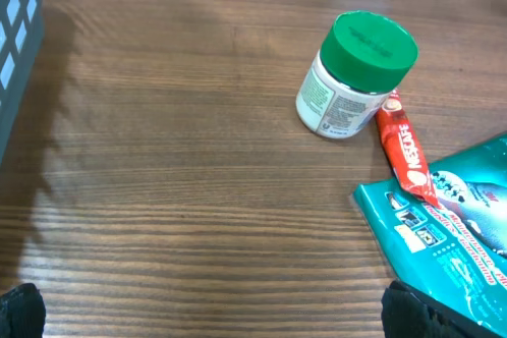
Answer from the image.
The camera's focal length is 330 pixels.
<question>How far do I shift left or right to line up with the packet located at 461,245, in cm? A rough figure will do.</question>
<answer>18cm right</answer>
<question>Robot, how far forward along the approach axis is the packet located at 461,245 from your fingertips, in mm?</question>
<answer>124mm</answer>
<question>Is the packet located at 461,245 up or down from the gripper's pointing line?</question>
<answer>down</answer>
